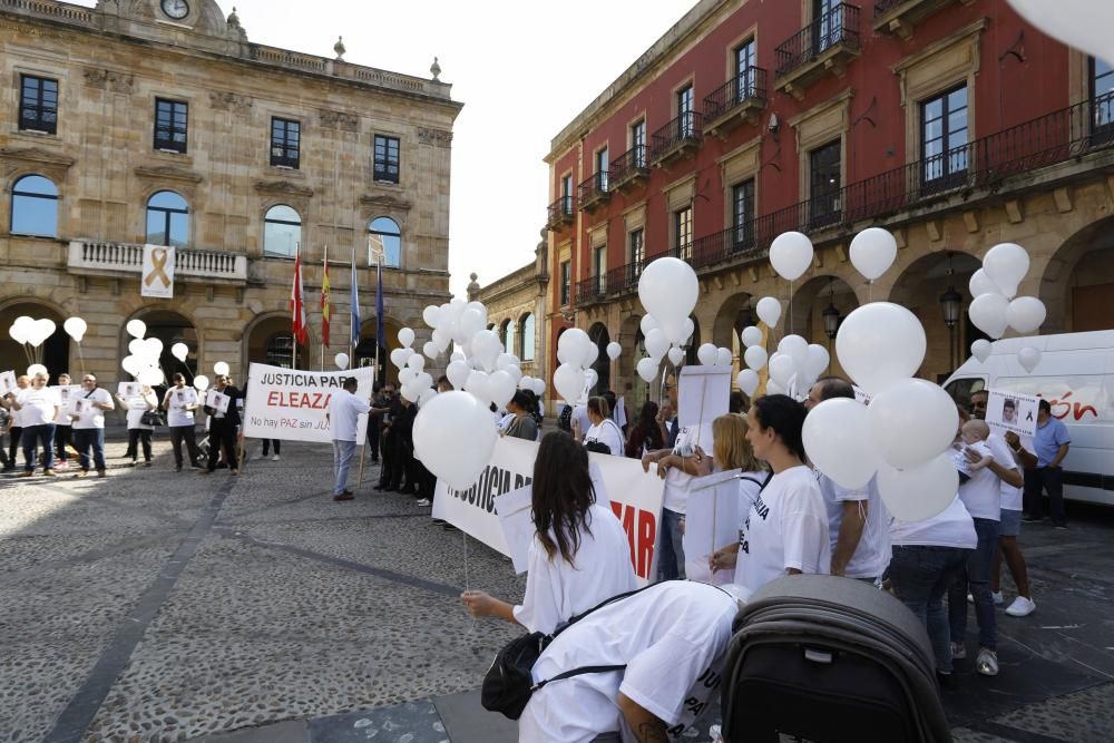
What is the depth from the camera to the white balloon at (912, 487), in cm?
289.8
